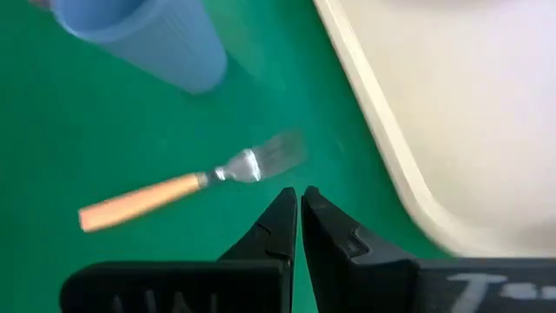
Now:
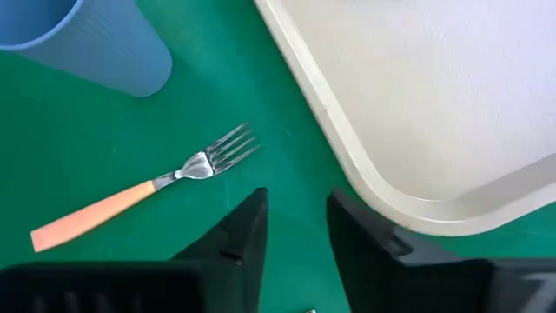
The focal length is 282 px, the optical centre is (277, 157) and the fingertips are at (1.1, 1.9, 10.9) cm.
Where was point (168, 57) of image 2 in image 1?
[223, 56]
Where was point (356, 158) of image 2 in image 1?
[406, 169]
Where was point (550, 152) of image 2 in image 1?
out of view
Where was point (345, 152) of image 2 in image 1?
[396, 163]
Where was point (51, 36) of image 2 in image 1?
[131, 32]
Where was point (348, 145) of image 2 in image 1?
[400, 156]
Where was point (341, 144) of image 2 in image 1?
[393, 154]
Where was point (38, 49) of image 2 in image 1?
[118, 44]
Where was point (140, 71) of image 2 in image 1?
[197, 68]
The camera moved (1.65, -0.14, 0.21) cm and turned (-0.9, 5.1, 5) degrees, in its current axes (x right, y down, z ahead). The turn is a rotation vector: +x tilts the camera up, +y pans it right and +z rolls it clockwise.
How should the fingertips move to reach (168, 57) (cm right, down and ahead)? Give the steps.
Match in image 1: (223, 56)
Lens distortion: small
Corrected for the turn = (223, 56) rotated by (0.9, -5.1, -5) degrees = (187, 55)
Parallax in x = 187 − 168 = 19 px
Pixels from centre = 187 − 277 = -90 px
Depth = (focal length × move right − pixels from centre × move ahead) / parallax = (282 × 1.65 − (-90) × 0.21) / 19 = (465.3 − (-18.9)) / 19 = 484.2 / 19 = 25.5 cm
Right of the camera = (x − centre x) × depth / focal length = (168 − 277) × 25.5 / 282 = -9.9 cm
Down from the camera = (y − centre y) × depth / focal length = (57 − 157) × 25.5 / 282 = -9.0 cm
Offset = (right, down, depth) − fingertips = (-9.9, -9.0, 25.5) − (1.1, 1.9, 10.9) = (-11.0, -10.9, 14.6) cm
Between the fingers? no
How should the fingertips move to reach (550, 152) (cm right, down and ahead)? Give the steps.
Match in image 1: out of view, so can't triangulate
Depth by eye ≈ 18.4 cm
Right of the camera ≈ 18.0 cm
Down from the camera ≈ -0.3 cm
Offset = (right, down, depth) − fingertips = (18.0, -0.3, 18.4) − (1.1, 1.9, 10.9) = (16.9, -2.2, 7.5) cm
Between the fingers? no
